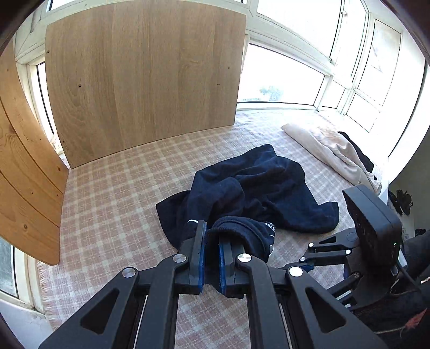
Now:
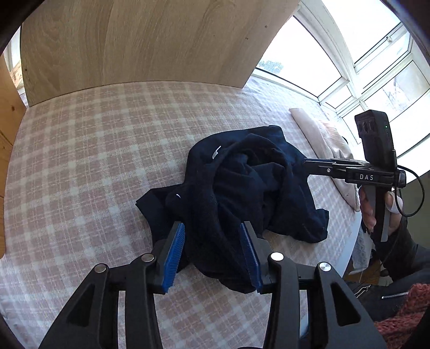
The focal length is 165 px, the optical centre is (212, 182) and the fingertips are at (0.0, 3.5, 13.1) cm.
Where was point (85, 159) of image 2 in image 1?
[122, 199]
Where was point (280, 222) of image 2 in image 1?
[284, 221]
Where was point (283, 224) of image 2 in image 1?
[287, 222]
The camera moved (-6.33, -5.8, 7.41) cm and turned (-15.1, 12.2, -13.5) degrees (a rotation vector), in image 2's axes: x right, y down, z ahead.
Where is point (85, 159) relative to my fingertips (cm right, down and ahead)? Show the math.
In image 1: (122, 199)
Lens distortion: too large to triangulate
Depth by eye ~ 17.0 cm
Right of the camera ~ -17.0 cm
Down from the camera ~ -3.0 cm
From the fingertips = (right, down, depth) - fingertips = (-17.0, -3.0, 17.0) - (0.0, 3.5, 13.1) = (-17.0, -6.5, 3.9) cm
If I closed now, would that point be between the fingertips? no
